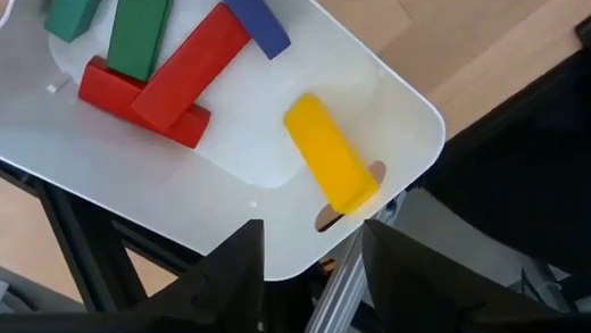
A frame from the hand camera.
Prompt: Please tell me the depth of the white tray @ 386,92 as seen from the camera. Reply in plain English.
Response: From the viewpoint of this photo, the white tray @ 386,92 is 23.0 cm away.

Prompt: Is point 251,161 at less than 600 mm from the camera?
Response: Yes.

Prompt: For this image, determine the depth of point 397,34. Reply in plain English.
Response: Point 397,34 lies at roughly 22.6 cm from the camera.

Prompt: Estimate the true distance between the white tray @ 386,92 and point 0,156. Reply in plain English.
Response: The straight-line distance between the white tray @ 386,92 and point 0,156 is 20.7 cm.

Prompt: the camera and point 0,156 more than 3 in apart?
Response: Yes.

